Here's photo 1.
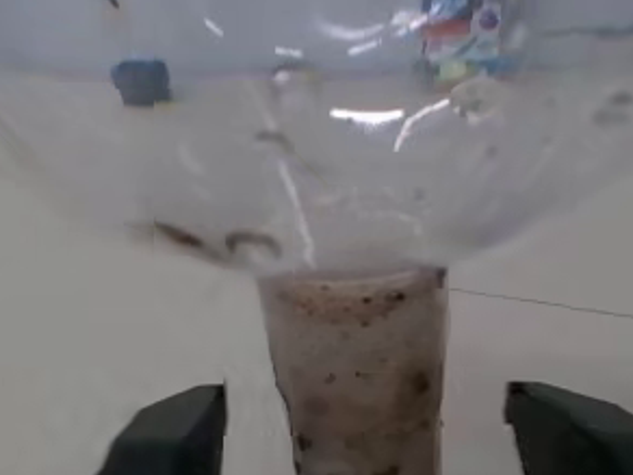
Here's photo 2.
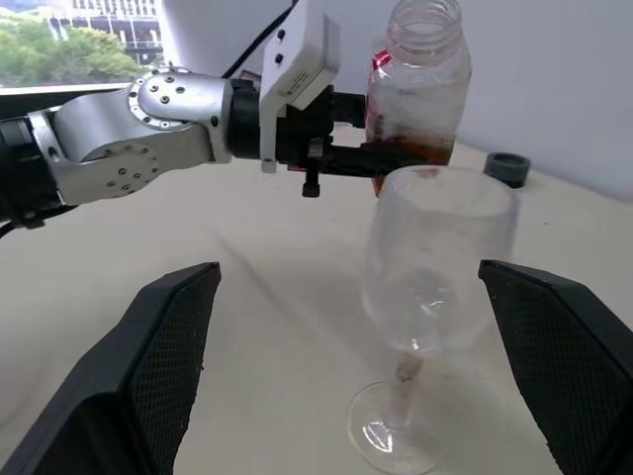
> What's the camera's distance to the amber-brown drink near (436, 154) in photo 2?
Approximately 261 millimetres
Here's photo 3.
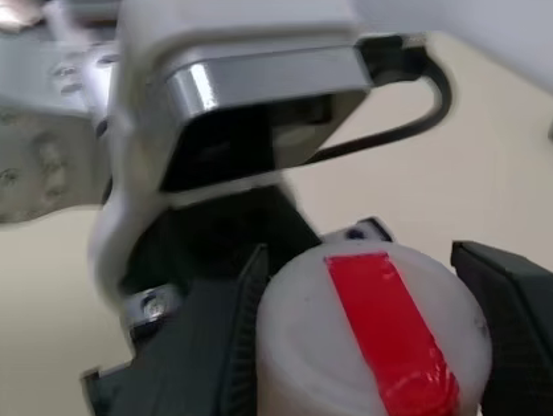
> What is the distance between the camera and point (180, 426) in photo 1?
Approximately 85 millimetres
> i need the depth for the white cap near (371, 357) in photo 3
Approximately 74 millimetres
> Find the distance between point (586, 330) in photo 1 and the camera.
Approximately 175 millimetres
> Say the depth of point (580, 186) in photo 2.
Approximately 587 millimetres
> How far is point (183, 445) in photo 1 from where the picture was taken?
Approximately 81 millimetres
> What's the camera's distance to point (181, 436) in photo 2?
Approximately 75 millimetres
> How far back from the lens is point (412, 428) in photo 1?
Approximately 80 millimetres
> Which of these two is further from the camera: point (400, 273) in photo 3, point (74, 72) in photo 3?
Point (74, 72) in photo 3
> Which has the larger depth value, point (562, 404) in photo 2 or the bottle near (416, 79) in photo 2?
The bottle near (416, 79) in photo 2
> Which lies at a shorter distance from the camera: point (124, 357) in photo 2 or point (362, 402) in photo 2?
Point (124, 357) in photo 2
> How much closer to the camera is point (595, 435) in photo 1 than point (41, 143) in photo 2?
155 millimetres
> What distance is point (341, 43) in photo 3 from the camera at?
Approximately 109 millimetres
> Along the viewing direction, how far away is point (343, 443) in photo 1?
Approximately 81 millimetres
